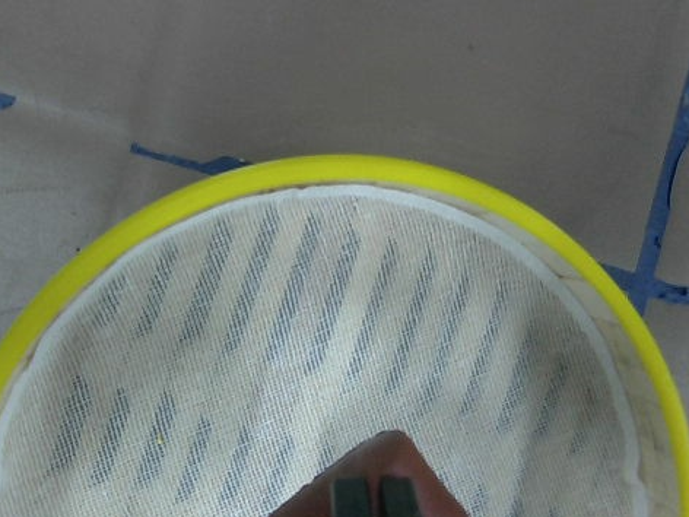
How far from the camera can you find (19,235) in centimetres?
28.5

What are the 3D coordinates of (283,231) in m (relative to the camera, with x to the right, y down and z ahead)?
(-0.019, -0.009, 0.216)

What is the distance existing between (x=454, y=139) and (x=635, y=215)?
9.6 centimetres

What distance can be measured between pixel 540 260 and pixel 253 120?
5.81 inches

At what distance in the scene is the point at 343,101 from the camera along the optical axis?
0.307 m

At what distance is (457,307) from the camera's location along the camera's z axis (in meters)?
0.227

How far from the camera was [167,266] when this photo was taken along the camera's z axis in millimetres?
207

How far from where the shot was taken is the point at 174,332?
0.696ft

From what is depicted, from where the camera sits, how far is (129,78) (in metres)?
0.292

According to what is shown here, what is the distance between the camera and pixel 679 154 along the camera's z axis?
0.334 metres

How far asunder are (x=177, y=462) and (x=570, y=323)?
13.6 cm

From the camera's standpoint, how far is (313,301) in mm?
221

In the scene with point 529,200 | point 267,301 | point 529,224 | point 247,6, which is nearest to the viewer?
point 529,224

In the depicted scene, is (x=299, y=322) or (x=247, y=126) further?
(x=247, y=126)

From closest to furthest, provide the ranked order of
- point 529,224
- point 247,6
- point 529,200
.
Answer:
point 529,224, point 247,6, point 529,200

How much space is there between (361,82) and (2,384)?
20.0 centimetres

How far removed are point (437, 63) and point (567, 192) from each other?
0.282ft

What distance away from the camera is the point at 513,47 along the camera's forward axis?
12.58 inches

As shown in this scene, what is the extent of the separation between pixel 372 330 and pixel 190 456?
0.073m

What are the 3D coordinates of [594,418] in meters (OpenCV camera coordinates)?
(0.084, 0.054, 0.229)

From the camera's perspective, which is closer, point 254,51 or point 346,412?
point 346,412

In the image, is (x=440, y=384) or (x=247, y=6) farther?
(x=247, y=6)

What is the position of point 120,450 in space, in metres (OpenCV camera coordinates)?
(-0.072, 0.061, 0.212)
